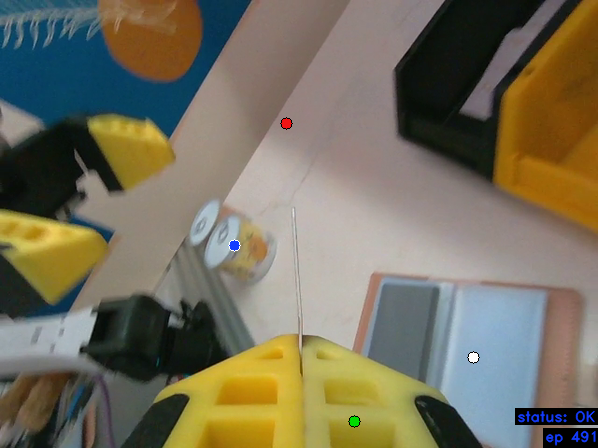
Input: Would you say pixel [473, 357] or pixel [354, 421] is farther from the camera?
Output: Pixel [473, 357]
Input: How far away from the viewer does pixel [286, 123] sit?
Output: 25 inches
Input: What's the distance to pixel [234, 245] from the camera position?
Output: 18 inches
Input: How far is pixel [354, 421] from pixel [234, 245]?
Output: 16 inches
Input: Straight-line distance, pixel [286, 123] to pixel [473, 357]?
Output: 19 inches
